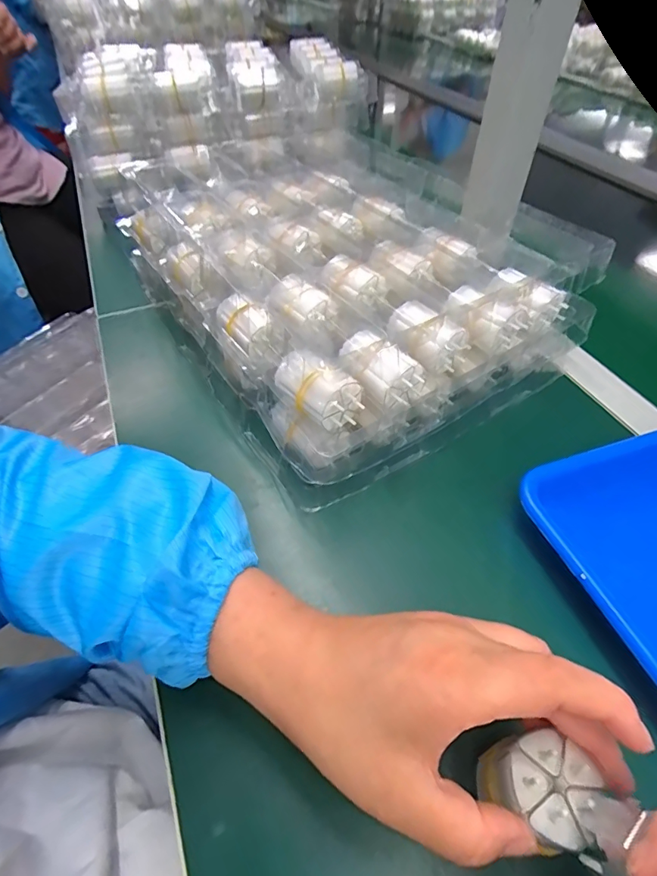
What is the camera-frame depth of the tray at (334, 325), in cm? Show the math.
Edges: (128, 249), (614, 249)
Real size parallel to the image plane ≈ 48.4 cm
Size in the image = 614 − 128 = 486 px
Focal length ≈ 450 px
Distance = focal length × real size ÷ size in the image = 450 × 48.4 ÷ 486 = 44.8 cm
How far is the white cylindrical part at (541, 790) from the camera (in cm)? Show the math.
Edges: (484, 752), (592, 842)
Real size parallel to the image plane ≈ 5.8 cm
Size in the image = √((592 − 484)² + (842 − 752)²) = 141 px
Distance = focal length × real size ÷ size in the image = 450 × 5.8 ÷ 141 = 18.5 cm
